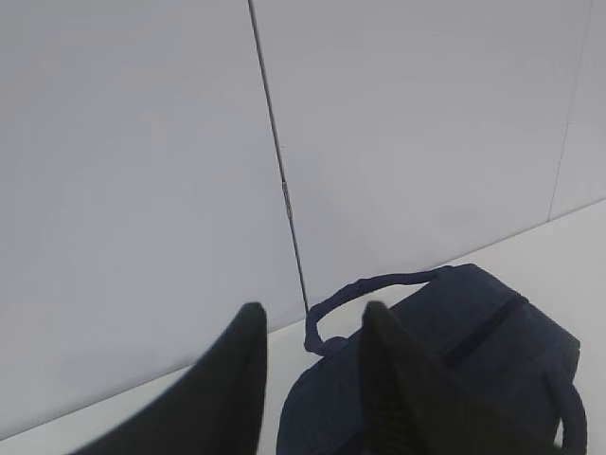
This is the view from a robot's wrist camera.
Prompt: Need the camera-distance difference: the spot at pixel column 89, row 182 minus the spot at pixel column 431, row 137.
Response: -12.4 centimetres

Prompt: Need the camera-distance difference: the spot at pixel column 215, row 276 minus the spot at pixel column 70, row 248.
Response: 7.6 centimetres

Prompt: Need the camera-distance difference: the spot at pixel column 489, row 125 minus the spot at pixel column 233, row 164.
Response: 10.7 centimetres

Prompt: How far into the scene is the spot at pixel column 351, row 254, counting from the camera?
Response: 52.5 centimetres

